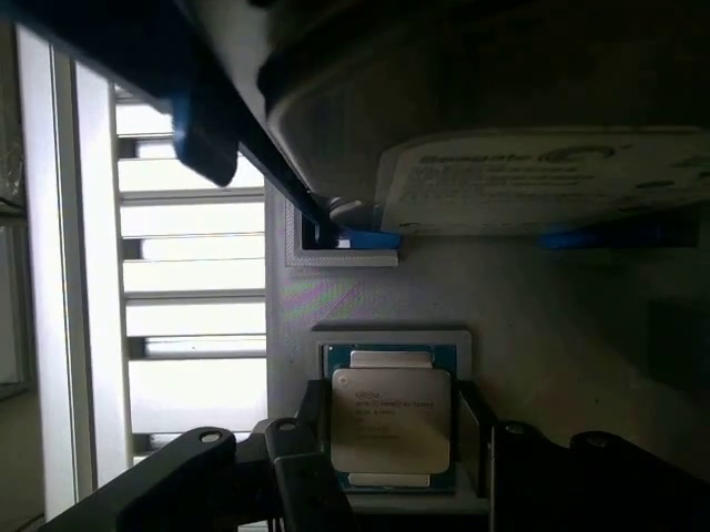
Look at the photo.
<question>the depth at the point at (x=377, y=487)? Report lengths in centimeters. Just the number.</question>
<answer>15</answer>
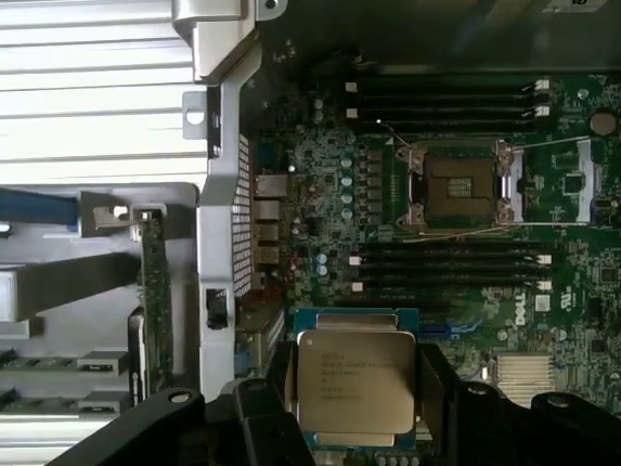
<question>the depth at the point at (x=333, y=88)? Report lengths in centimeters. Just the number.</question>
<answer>35</answer>
